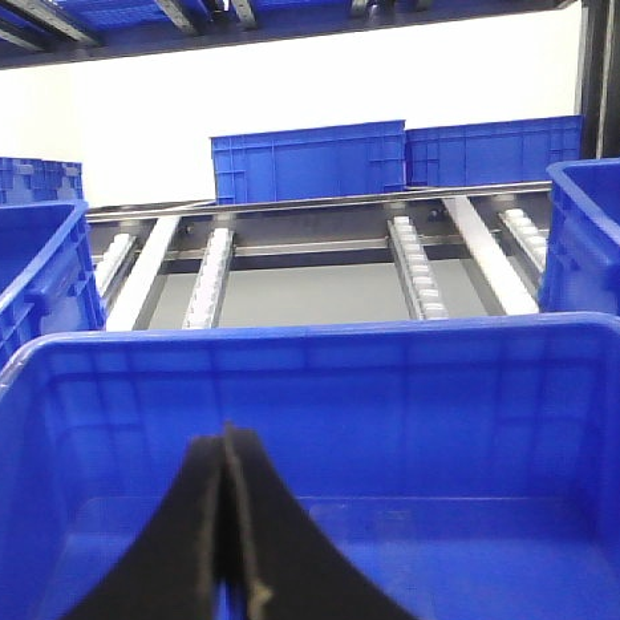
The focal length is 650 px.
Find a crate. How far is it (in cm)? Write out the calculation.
Pixel: (337, 159)
Endpoints: (215, 171), (403, 155)
Size in pixels = √((403 − 215)² + (171 − 155)²) = 189 px
Actual size ≈ 37.8 cm
Depth = focal length × actual size ÷ size in pixels = 650 × 37.8 ÷ 189 = 130.0 cm
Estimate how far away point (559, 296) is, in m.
0.674
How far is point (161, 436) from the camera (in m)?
0.509
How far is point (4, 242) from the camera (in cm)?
78.7
